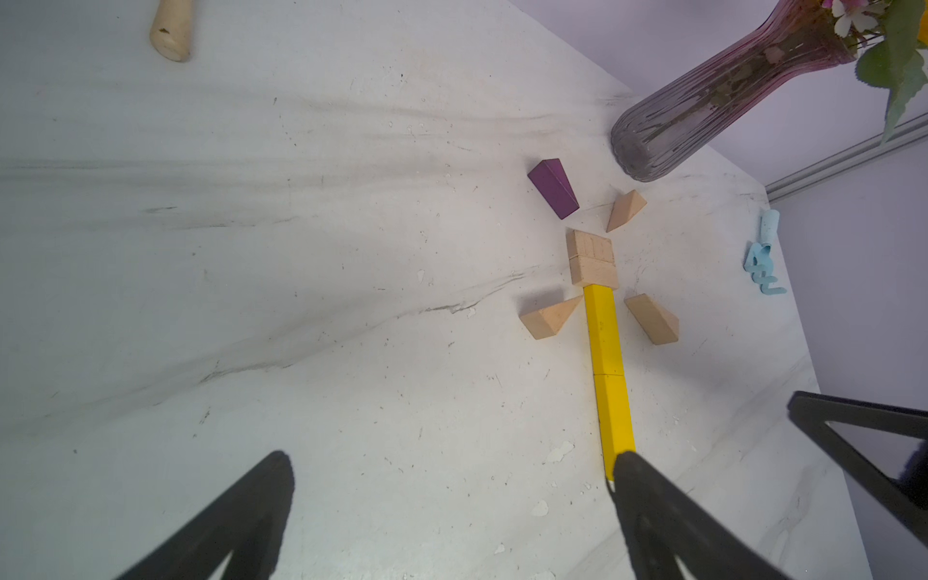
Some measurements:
fingertips to the plain rectangular block at (549, 176), forward component along the gripper's axis only?
(1) 140 millimetres
(2) 641 millimetres
(3) 299 millimetres
Answer: (3) 299 millimetres
how much to move the arm left or right and up or down so it lines up with the plain rectangular block at (549, 176)
(1) right 99 millimetres; up 29 millimetres
(2) left 99 millimetres; down 29 millimetres
(3) right 99 millimetres; down 29 millimetres
(4) left 99 millimetres; up 29 millimetres
Answer: (1) right 99 millimetres; up 29 millimetres
